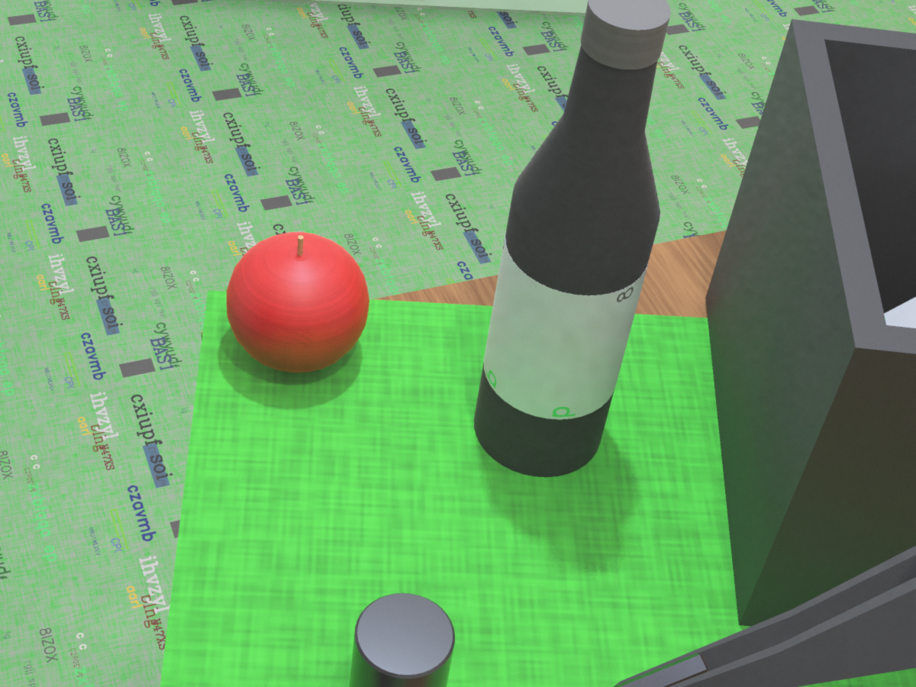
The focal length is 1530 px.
> Which is the more faraway one, the spot at pixel <359, 680> or the spot at pixel <671, 156>?
The spot at pixel <671, 156>
> What distance is the spot at pixel <767, 239> from the camera at? In centimetres, please. Round it.
67 centimeters
> which one closer to camera, the spot at pixel <353, 143> or the spot at pixel <712, 656>?
The spot at pixel <712, 656>
> Does the spot at pixel <566, 178> lie beyond 80 centimeters of the camera?
No
> Judging from the image, how far is the spot at pixel <353, 143> from the bottle at <575, 254>? In centimetres, please. Round it.
174 centimeters
> What depth does the camera see the bottle at <575, 254> at? In centimetres, please. Round it.
60 centimeters
> What depth would a depth sensor at the camera report for the spot at pixel <698, 428>? In centimetres, please. Round it.
72 centimeters
